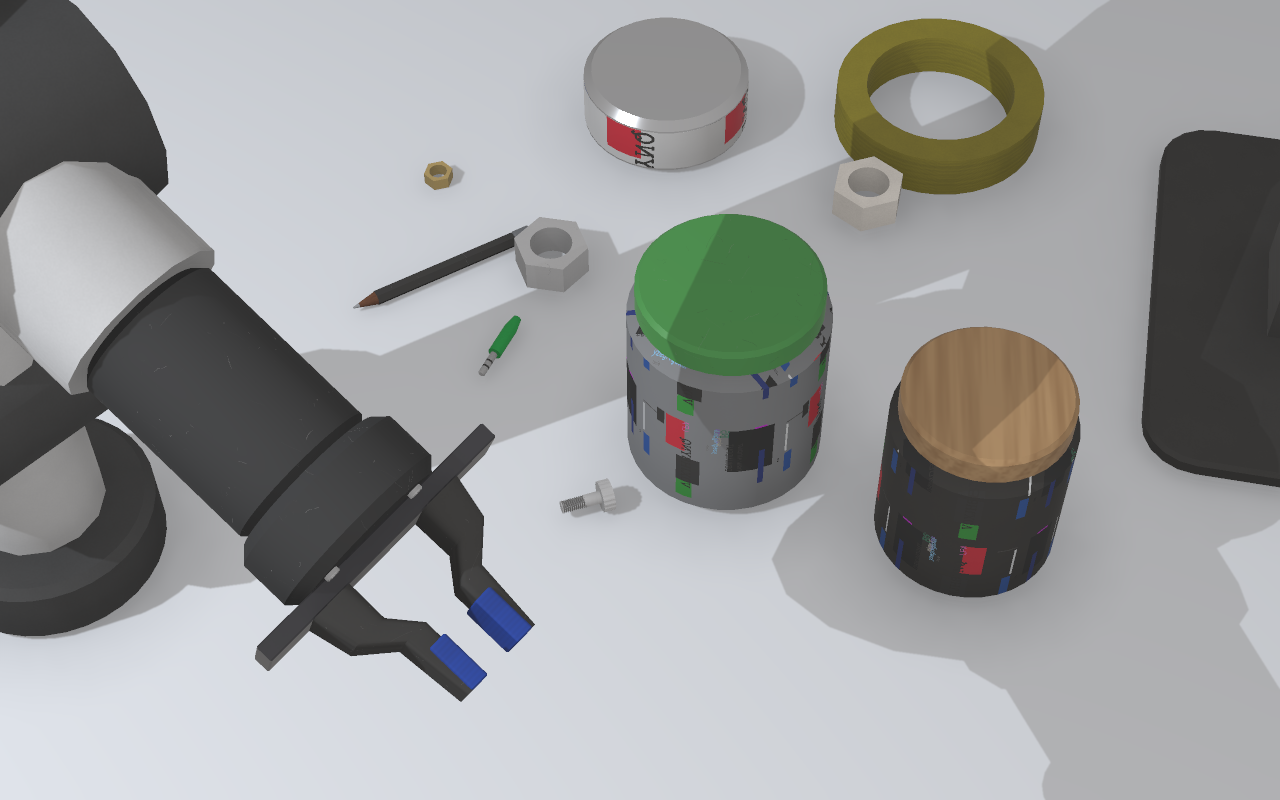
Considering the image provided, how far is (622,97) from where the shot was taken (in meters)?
1.067

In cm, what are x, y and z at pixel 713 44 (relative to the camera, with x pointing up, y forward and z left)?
(18.4, 109.2, -3.8)

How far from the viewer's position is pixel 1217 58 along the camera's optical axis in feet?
3.724

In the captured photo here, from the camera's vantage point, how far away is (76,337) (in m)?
0.595

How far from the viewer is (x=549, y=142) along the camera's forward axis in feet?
3.599

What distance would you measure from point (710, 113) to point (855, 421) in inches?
7.28

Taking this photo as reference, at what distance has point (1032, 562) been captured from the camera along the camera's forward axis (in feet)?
2.984

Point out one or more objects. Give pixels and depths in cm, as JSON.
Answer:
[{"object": "plug", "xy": [500, 343], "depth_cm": 100.4}, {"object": "jar", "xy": [727, 361], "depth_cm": 86.8}]

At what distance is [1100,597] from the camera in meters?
0.922

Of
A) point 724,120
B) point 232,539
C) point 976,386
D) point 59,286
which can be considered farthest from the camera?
point 724,120

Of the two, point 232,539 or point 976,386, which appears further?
point 232,539

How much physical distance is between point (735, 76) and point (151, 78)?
314mm

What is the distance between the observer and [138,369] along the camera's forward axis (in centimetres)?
59.7

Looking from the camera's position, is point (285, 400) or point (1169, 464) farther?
point (1169, 464)

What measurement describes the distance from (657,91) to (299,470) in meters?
0.517

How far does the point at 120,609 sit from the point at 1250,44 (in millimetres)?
664

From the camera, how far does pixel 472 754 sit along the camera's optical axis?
87.5cm

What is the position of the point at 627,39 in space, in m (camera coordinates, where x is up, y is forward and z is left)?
(0.187, 1.094, 0.006)
